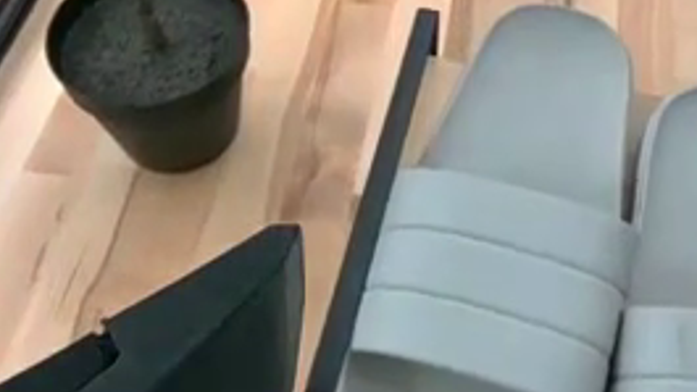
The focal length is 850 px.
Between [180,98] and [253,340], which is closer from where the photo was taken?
[253,340]

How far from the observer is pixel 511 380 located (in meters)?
0.31

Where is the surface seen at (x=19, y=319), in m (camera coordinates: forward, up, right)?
(0.540, -0.072, -0.194)

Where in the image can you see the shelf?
(374, 211)

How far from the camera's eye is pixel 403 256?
33.2 cm

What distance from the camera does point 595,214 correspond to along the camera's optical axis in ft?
1.06

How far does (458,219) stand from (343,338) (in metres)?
0.07

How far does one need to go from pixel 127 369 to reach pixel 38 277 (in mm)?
515

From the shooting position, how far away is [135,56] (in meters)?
0.53

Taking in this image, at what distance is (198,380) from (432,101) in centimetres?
33.3

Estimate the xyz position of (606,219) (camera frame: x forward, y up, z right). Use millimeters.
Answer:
(323, -9, 100)

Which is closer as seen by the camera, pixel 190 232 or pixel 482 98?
pixel 482 98

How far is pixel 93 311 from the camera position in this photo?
54.0cm

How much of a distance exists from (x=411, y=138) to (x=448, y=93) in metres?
0.03

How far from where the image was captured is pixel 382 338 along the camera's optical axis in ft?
1.05

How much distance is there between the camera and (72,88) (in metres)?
0.52

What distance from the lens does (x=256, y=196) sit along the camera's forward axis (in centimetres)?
58.0

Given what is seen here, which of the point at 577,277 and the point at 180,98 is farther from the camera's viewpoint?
the point at 180,98
